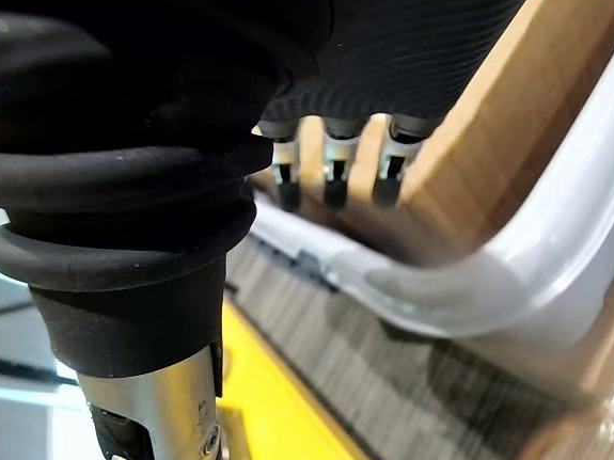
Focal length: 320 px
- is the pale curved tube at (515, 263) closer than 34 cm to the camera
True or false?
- true
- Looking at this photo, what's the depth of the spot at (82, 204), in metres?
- about 0.044 m
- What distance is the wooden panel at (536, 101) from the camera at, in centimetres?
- about 19.4 cm
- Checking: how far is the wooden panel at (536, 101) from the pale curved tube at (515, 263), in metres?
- about 0.108 m
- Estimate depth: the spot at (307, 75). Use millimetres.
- about 61 mm
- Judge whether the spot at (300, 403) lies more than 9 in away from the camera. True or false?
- true
